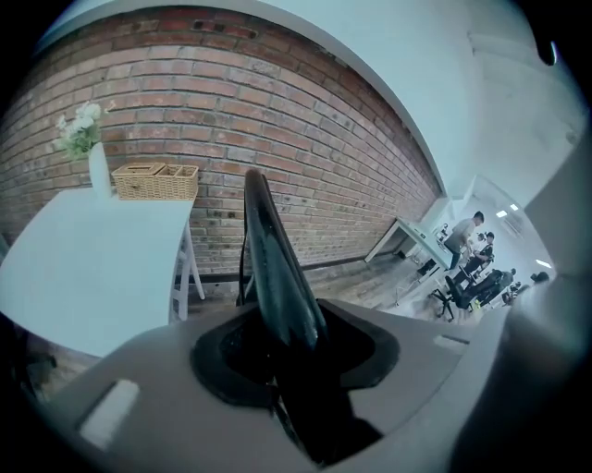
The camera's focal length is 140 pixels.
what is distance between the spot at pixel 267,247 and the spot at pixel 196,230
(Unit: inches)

28.5 in

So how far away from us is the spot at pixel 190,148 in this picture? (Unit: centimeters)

39.7 cm

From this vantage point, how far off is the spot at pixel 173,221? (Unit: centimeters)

32.7 cm

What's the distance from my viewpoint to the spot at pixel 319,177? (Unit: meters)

0.720 m

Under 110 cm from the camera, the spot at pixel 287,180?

yes

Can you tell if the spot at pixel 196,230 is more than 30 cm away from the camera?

yes

